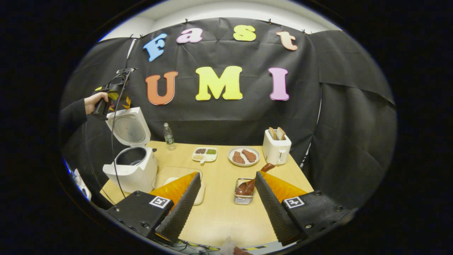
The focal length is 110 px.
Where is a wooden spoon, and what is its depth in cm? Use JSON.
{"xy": [251, 183], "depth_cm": 35.8}
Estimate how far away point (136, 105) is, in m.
0.74
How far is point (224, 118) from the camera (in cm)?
87.5
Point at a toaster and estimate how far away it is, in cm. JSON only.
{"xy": [276, 147], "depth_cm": 54.4}
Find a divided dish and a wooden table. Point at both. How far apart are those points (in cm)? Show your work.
Divided dish: at (204, 154), depth ≈ 71.6 cm
Wooden table: at (219, 216), depth ≈ 30.1 cm
Gap across the image ≈ 21.1 cm
Depth gap = 71.6 − 30.1 = 41.5 cm
Straight-line distance = √(gap across the image² + depth gap²) = √(21.1² + 41.5²) = 46.6 cm
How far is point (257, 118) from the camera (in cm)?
86.8
